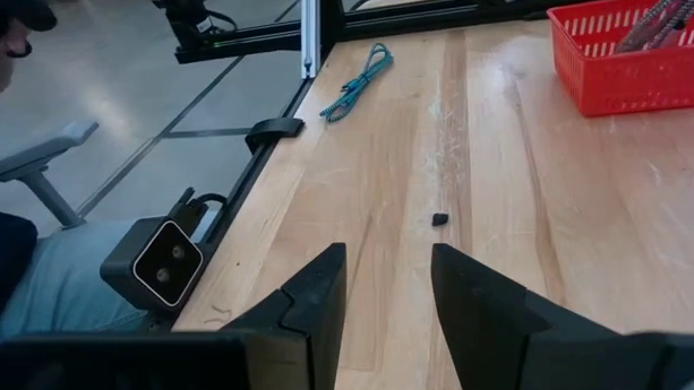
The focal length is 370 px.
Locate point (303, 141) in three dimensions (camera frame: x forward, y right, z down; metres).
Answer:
(0.362, -0.042, -0.052)

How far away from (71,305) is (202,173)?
1245 millimetres

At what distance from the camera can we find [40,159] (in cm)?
70.5

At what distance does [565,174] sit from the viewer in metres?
0.258

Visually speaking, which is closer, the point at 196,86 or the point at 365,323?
the point at 365,323

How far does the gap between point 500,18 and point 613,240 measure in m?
0.354

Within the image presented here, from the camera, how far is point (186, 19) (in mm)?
564

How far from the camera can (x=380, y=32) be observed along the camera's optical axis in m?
0.506

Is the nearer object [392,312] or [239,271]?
[392,312]

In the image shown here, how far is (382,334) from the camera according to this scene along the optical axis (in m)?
0.205

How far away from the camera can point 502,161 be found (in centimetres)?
28.1

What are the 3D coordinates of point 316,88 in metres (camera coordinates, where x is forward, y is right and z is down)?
(0.436, -0.036, -0.126)

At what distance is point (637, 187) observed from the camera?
0.236 metres

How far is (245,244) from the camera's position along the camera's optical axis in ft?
0.911

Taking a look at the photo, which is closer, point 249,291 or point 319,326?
point 319,326

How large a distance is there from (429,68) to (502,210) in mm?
228

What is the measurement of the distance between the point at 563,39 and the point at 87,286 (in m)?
0.668
